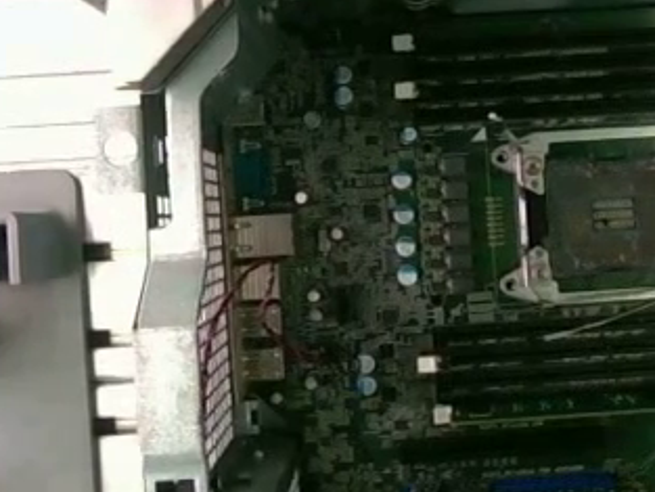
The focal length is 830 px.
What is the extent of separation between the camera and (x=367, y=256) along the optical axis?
362 mm

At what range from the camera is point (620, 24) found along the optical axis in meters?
0.35

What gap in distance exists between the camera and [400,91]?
0.34m

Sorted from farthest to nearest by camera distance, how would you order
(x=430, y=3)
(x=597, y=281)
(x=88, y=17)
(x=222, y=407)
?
(x=88, y=17), (x=597, y=281), (x=430, y=3), (x=222, y=407)

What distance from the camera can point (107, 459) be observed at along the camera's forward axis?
1.292ft

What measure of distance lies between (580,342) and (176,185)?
20.5 cm

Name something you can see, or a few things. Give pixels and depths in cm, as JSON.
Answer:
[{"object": "socket", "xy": [607, 216], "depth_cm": 35.2}]

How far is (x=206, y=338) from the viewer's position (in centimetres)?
23.9

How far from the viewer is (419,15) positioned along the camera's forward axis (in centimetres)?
34.5

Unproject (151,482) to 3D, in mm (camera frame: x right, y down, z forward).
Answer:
(-44, 60, 219)

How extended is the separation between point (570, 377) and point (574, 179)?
0.09m

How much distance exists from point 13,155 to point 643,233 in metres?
0.29

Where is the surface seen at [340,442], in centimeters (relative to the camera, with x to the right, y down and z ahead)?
(0.6, 8.4, 36.6)

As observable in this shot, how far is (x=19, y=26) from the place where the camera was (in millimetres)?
390

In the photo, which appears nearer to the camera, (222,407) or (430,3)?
(222,407)

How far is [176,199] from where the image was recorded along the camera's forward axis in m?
0.23

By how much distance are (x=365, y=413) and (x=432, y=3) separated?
0.578ft

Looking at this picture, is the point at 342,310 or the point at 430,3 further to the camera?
the point at 342,310
